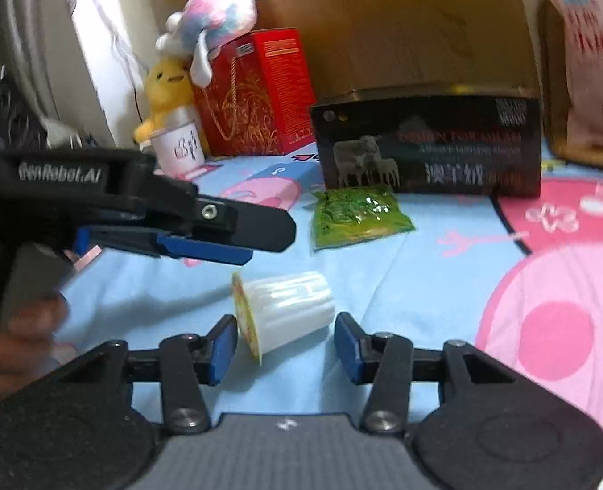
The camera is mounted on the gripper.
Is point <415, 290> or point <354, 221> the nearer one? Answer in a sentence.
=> Comparing point <415, 290> with point <354, 221>, the nearer to the camera is point <415, 290>.
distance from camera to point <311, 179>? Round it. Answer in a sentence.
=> The camera sees point <311, 179> at a depth of 36cm.
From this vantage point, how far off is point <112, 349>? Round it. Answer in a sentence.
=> From the lens, point <112, 349> is about 8cm away.
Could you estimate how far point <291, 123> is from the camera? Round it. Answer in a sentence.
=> Relative to the camera, point <291, 123> sits at a depth of 49cm.
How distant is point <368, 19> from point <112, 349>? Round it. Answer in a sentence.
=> The vector from point <112, 349> to point <368, 19> has a length of 52cm.
